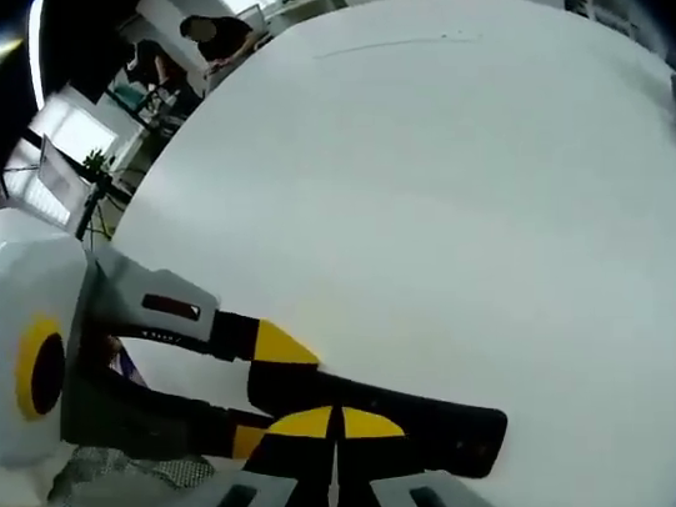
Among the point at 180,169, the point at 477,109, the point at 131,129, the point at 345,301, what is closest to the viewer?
the point at 345,301

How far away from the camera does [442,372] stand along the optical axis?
12.0 cm

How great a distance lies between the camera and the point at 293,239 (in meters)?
0.204

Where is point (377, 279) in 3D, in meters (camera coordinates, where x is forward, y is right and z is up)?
(0.160, 0.024, -0.016)

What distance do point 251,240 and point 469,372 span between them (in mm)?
196

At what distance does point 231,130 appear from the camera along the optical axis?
376mm

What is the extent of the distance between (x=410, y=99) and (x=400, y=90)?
26mm

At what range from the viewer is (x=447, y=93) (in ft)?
0.704

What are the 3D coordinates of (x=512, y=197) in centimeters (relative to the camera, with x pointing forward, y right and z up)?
(14.5, 11.5, 4.0)

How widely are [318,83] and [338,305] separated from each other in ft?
1.092

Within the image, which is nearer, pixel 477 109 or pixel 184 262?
pixel 477 109

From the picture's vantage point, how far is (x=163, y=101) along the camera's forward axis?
1399mm

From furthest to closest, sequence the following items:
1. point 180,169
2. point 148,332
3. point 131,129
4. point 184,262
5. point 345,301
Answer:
point 131,129, point 180,169, point 184,262, point 345,301, point 148,332

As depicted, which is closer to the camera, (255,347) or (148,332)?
(148,332)

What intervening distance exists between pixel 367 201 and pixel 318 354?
0.112 m

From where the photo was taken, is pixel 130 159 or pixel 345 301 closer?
pixel 345 301

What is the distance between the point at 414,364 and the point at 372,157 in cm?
16.1

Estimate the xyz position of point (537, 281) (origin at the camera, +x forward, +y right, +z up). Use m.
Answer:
(0.117, 0.113, -0.012)

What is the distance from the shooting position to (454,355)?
0.400 feet

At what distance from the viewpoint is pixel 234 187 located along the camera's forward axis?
0.281 meters

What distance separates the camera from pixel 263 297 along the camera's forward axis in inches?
7.53

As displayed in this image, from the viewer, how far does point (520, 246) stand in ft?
0.428

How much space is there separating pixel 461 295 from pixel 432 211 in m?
0.059
